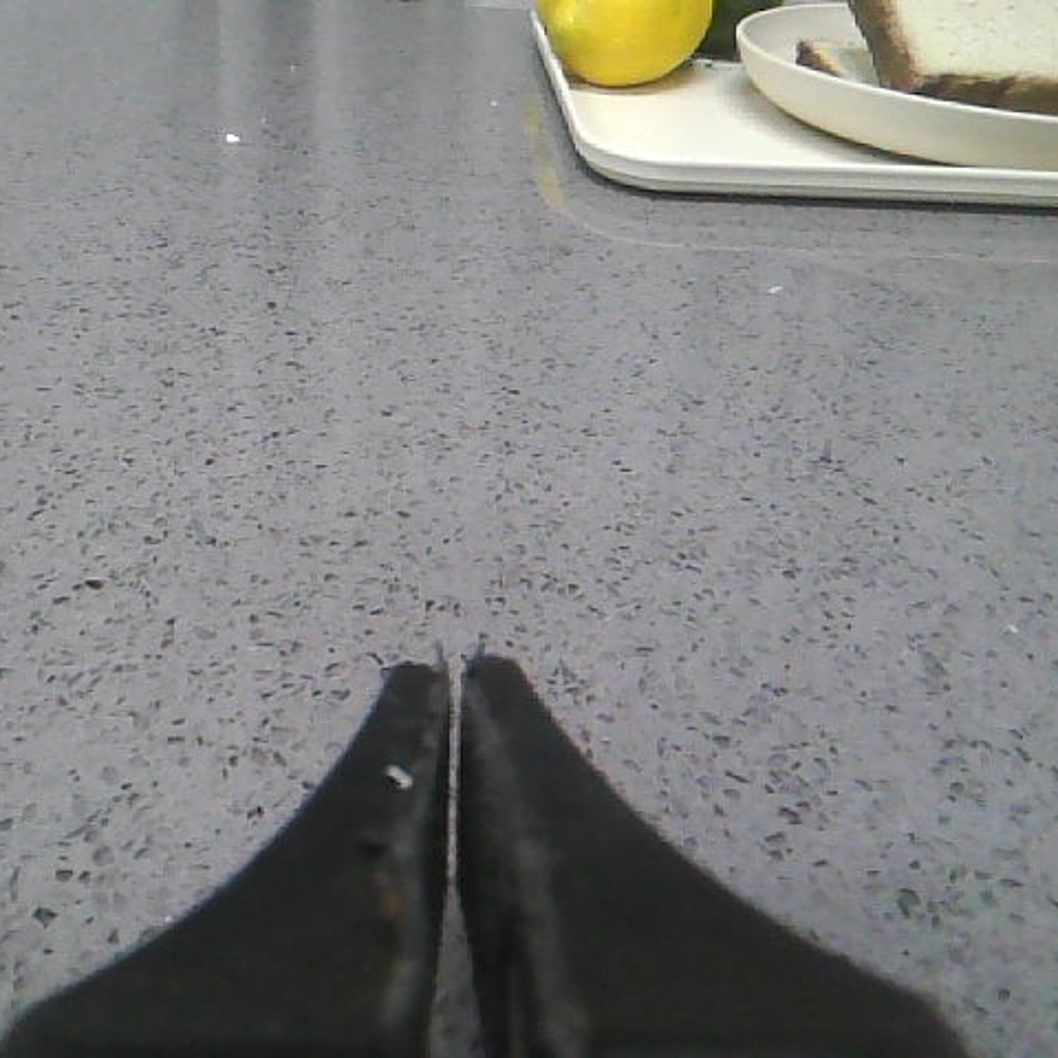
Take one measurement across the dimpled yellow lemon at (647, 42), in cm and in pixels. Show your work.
Real span ≈ 6.6 cm
Edges: (552, 42), (699, 42)
Span in pixels = 699 - 552 = 147 px
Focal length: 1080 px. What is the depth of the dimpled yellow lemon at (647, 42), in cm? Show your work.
Depth = focal length × real span / span in pixels = 1080 × 6.6 / 147 = 48.5 cm
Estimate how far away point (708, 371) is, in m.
0.282
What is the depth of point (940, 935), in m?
0.150
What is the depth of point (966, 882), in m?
0.157
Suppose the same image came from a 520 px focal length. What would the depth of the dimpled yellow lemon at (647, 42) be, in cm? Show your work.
Depth = focal length × real span / span in pixels = 520 × 6.6 / 147 = 23.3 cm
